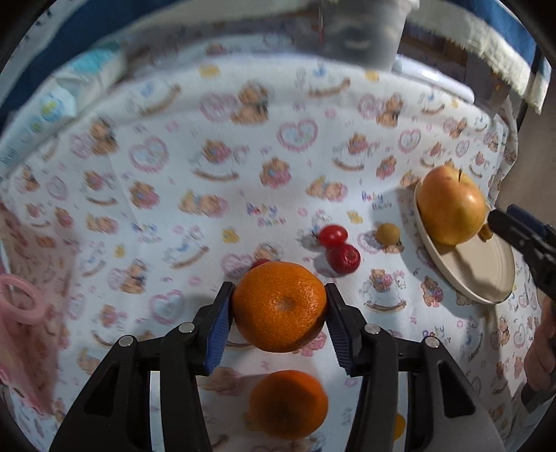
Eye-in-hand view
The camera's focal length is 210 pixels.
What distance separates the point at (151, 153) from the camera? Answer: Around 0.151 m
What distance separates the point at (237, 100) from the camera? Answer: Around 0.137 m
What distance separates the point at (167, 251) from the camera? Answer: Around 0.193 m
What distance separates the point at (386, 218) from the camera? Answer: Around 0.220 m
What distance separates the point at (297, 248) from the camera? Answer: Around 0.198 m
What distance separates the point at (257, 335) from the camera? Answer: Around 0.091 m
